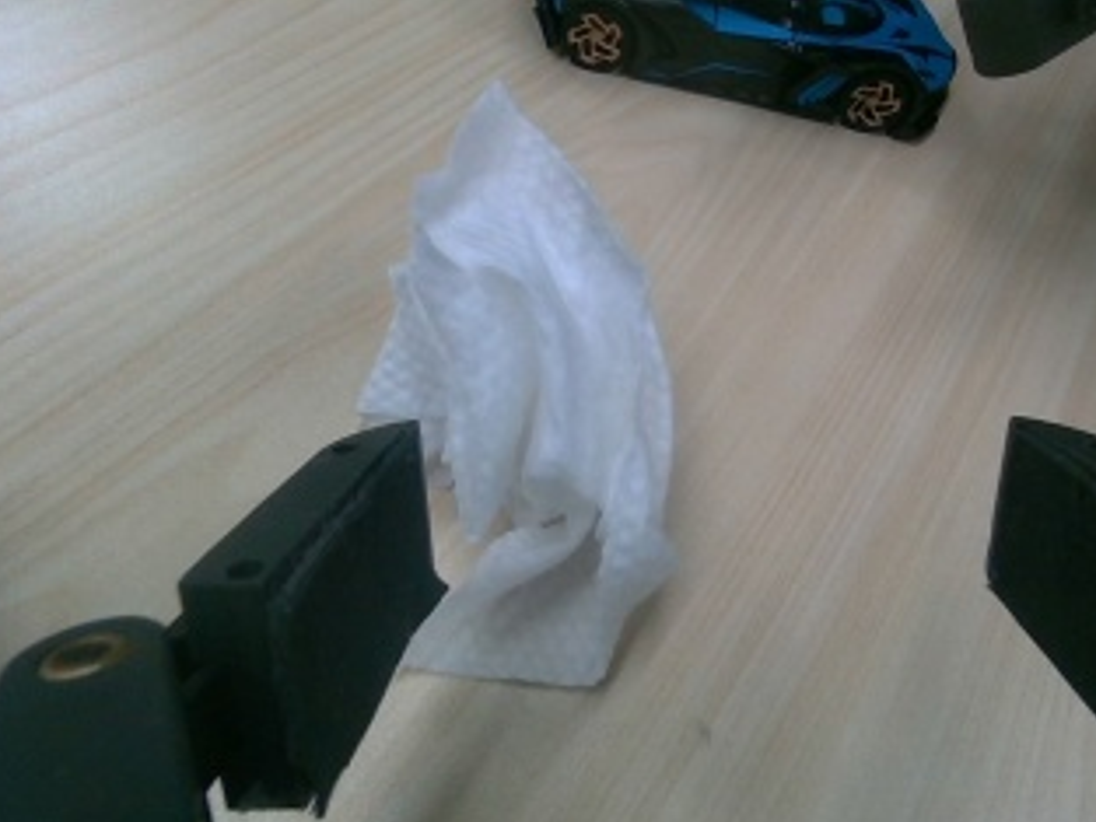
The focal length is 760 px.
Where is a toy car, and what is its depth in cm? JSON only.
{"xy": [835, 57], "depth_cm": 23.1}
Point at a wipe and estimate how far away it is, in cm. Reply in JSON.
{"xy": [519, 365], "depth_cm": 12.5}
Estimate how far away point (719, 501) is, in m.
0.171
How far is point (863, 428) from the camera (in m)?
0.189
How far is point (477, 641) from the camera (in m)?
0.144
